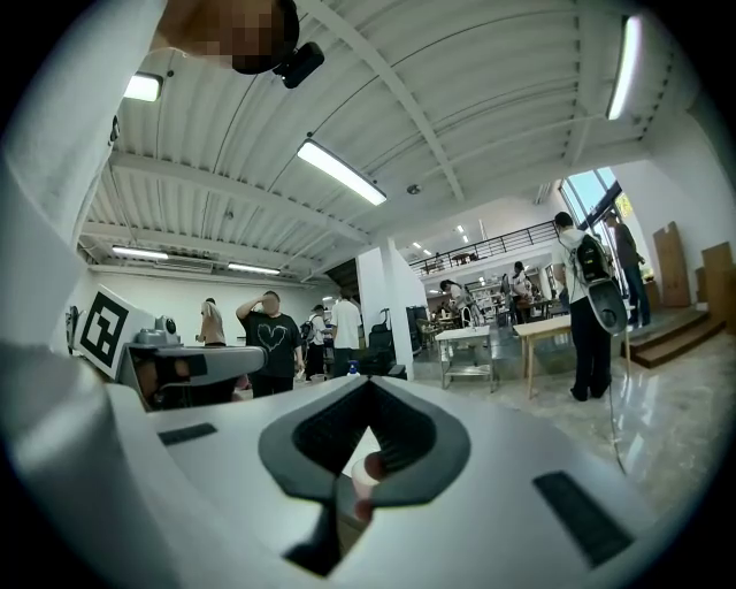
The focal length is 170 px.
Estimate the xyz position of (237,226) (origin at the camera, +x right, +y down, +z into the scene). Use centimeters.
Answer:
(-199.3, -102.4, 217.9)

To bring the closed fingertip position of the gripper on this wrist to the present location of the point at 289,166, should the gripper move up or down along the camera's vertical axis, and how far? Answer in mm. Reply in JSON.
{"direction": "up", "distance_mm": 1359}

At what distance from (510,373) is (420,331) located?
5.405ft

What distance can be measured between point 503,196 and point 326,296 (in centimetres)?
415.7

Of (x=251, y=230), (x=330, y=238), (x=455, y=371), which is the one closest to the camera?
(x=455, y=371)

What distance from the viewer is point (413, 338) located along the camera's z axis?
2.912 metres

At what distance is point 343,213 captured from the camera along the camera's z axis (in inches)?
94.83

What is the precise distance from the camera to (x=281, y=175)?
1.548 meters

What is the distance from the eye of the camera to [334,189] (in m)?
1.916

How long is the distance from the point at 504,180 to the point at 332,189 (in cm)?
229.3

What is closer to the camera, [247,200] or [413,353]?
[247,200]

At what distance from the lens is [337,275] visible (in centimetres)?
397.5

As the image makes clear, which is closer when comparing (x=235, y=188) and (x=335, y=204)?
(x=235, y=188)

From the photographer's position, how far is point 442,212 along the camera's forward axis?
2.315 meters

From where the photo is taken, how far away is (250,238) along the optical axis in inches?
101.69

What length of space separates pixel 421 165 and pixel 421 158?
0.327 ft

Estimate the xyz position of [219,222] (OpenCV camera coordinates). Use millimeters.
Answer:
(-2173, -1029, 1962)

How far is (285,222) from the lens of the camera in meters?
2.405

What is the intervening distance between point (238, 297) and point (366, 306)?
3.118 m

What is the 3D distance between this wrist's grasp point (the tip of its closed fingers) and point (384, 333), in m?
2.796

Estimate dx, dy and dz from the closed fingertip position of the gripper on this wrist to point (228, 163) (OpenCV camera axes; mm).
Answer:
(-1383, -1337, 1091)

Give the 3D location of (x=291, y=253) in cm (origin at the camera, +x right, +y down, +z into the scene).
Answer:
(-160.3, -82.6, 339.6)

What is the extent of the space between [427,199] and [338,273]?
2.454 metres

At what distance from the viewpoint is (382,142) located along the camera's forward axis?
1.350 m

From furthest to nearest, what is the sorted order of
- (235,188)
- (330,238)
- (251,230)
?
(330,238) → (251,230) → (235,188)

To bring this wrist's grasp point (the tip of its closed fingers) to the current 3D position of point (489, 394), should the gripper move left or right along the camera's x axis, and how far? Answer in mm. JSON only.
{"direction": "right", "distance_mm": 1354}

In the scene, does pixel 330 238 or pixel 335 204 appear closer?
pixel 335 204
